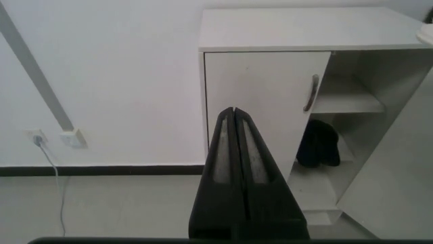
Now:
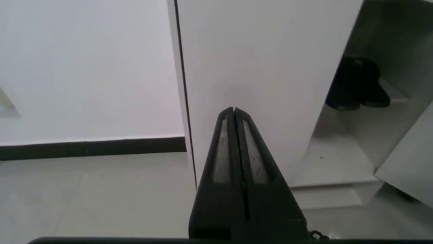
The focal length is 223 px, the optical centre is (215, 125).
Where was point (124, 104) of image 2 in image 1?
[162, 143]
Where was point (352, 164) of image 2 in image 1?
[322, 195]
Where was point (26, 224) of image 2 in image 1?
[95, 224]
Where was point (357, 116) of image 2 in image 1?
hidden
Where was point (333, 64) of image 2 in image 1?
[296, 152]
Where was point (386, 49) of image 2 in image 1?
[346, 120]
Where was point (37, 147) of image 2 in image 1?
[97, 168]
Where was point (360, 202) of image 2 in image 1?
[329, 222]
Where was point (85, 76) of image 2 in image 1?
[138, 126]
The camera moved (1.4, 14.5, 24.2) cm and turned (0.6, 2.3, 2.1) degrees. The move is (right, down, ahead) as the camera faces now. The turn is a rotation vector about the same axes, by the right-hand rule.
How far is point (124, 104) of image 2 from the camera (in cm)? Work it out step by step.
Same point in image 1: (162, 143)
Lens distortion: small
Corrected for the turn = (162, 143) rotated by (-0.6, -2.3, -2.1) degrees = (153, 148)
Shift in y = 148 - 104 = 44 px
Pixels from centre = 148 - 125 = 23 px
Depth = (focal length × move down - pixels from centre × move ahead) / shift = (223 × 14.5 - 23 × 24.2) / 44 = (3233.5 - 556.6) / 44 = 2676.9 / 44 = 60.8 cm
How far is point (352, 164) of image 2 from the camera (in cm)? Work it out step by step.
Same point in image 1: (322, 195)
Lens distortion: small
Corrected for the turn = (322, 195) rotated by (-0.6, -2.3, -2.1) degrees = (314, 193)
Shift in x = 314 - 352 = -38 px
Pixels from centre = 314 - 215 = 99 px
Depth = (focal length × move right - pixels from centre × move ahead) / shift = (223 × 1.4 - 99 × 24.2) / (-38) = (312.2 - 2395.8) / (-38) = -2083.6 / (-38) = 54.8 cm
